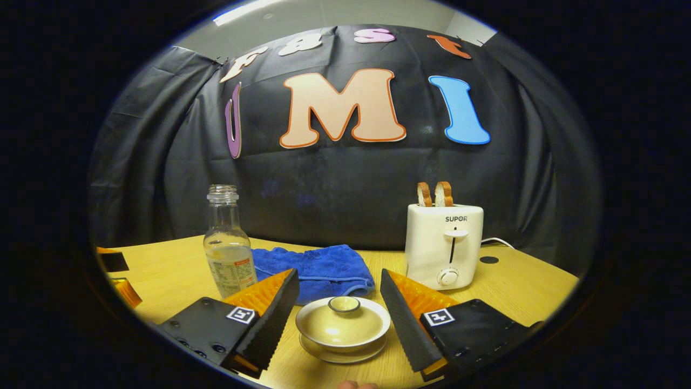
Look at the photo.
In three-dimensional space, how far apart are the teacup at column 342, row 329 and the point at column 348, row 273? 6.7 inches.
In terms of distance from the camera, does the teacup at column 342, row 329 exceed the point at column 348, row 273? Nope.
Who's farther from the camera here, the point at column 246, row 253 or the blue towel at column 316, row 268? The blue towel at column 316, row 268.
Estimate the camera's range to the point at column 214, row 283. 9.2 inches.
